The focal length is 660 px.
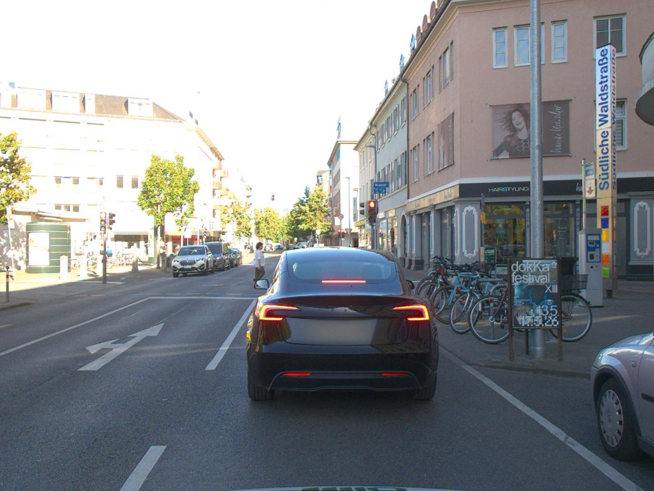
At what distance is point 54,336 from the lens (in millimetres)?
11436

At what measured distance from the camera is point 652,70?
34.4 feet

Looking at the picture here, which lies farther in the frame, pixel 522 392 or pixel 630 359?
pixel 522 392

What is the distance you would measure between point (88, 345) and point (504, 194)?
20285 mm

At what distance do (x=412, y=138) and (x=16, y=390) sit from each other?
33662 mm

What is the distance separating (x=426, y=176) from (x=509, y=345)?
25.4m

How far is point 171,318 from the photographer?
44.8 feet

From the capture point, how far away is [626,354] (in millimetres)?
4814

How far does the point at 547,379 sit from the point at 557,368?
0.55 metres

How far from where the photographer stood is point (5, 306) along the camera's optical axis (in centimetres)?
1742

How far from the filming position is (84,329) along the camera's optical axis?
1218cm

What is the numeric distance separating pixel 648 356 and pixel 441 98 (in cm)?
2783

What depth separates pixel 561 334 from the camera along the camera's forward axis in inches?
396

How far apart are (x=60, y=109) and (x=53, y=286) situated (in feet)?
194

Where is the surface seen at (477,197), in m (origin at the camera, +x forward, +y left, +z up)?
(27.14, -6.18, 1.89)

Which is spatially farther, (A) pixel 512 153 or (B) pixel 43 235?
(B) pixel 43 235

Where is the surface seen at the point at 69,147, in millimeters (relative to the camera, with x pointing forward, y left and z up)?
(78556, 30794, 11189)

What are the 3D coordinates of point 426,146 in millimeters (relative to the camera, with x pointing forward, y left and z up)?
(34735, -5218, 4972)

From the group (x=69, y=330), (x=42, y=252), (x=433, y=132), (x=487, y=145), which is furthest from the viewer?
(x=42, y=252)

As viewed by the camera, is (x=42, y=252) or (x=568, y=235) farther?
(x=42, y=252)

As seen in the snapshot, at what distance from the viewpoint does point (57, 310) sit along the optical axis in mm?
16445

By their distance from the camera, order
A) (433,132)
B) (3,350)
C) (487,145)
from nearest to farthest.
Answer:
(3,350), (487,145), (433,132)

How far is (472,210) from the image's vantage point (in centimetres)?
2725
